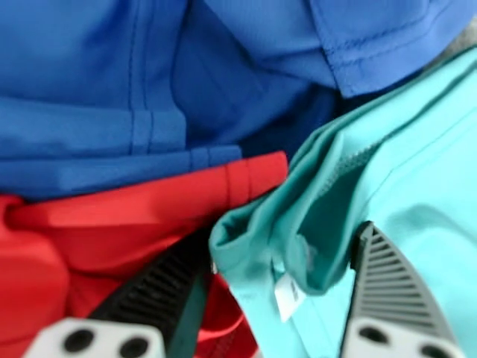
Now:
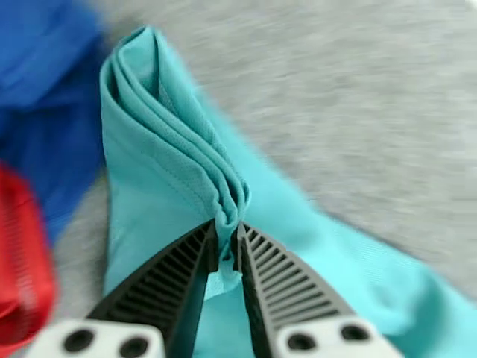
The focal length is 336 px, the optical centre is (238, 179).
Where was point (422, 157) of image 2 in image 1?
out of view
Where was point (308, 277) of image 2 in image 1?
on the gripper
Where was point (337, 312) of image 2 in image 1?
on the gripper
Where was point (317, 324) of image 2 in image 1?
on the gripper
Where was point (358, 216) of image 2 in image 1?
out of view
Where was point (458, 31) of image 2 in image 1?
out of view
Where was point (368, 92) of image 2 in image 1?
out of view
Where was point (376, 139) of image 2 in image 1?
out of view
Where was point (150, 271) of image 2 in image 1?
on the gripper
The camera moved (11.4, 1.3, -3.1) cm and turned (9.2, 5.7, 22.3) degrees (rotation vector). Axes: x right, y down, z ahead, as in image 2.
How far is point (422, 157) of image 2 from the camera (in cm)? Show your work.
Same point in image 1: out of view, so can't triangulate
Depth ≈ 21.5 cm
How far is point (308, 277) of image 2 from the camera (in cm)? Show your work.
Same point in image 1: it moves with the camera, so can't triangulate
Depth ≈ 9.7 cm
